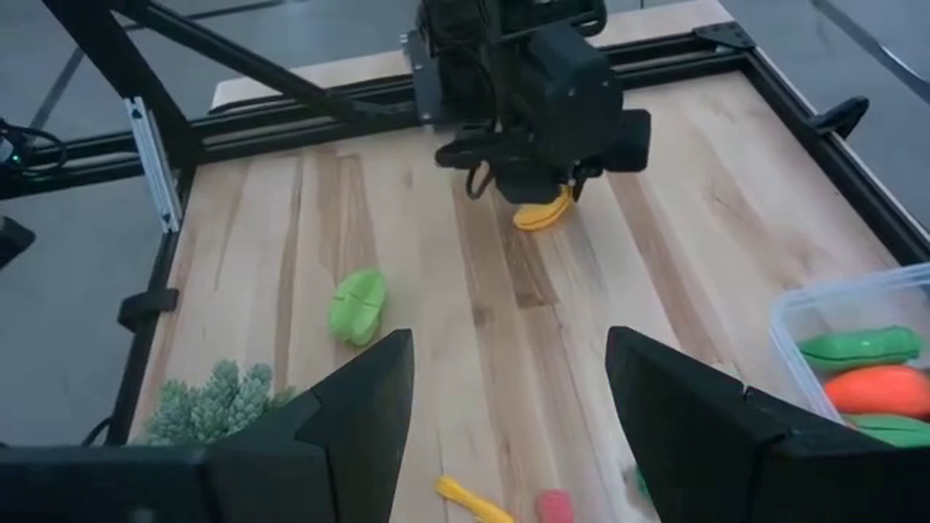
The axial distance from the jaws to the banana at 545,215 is 386 millimeters.
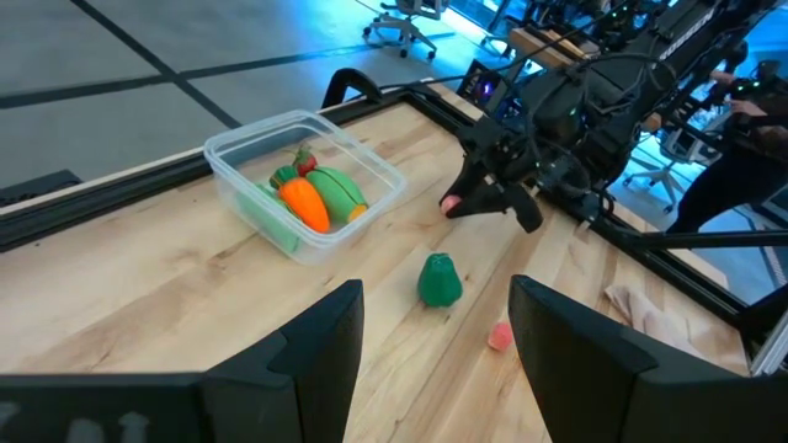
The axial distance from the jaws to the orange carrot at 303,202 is 316 millimeters.
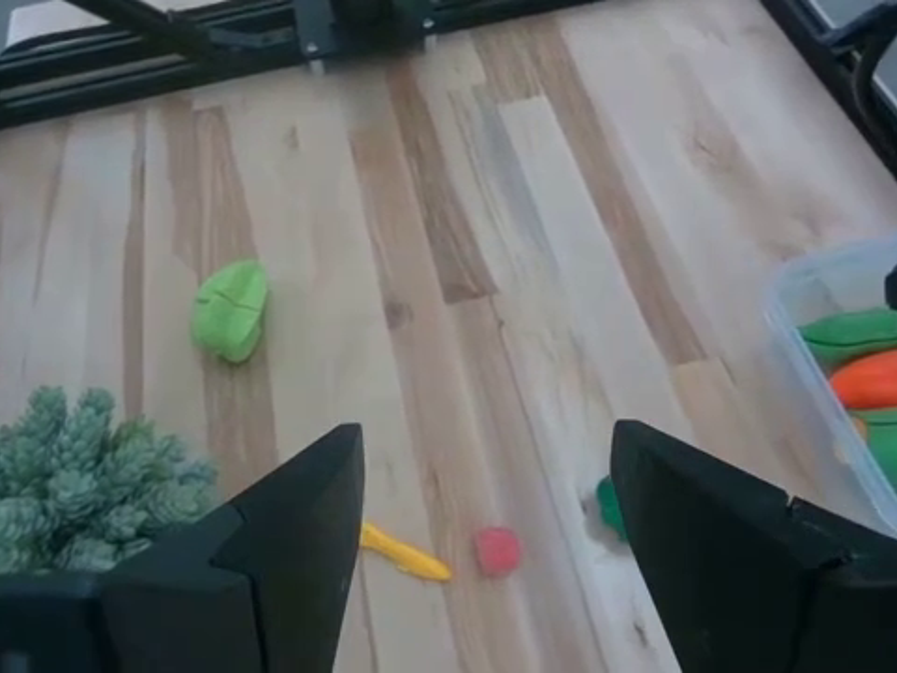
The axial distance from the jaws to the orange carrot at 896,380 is 227 millimeters.
